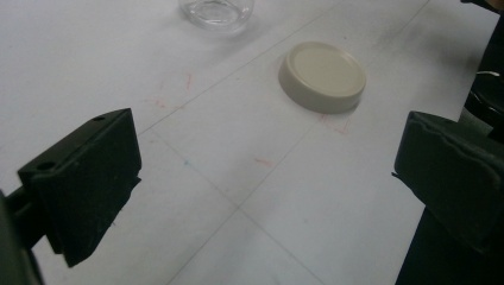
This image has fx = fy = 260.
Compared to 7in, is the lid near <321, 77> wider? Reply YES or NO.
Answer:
NO
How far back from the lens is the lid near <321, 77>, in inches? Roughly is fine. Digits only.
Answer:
9
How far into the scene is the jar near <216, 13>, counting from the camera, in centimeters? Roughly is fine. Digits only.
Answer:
30
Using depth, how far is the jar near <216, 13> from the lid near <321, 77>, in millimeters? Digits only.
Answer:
152
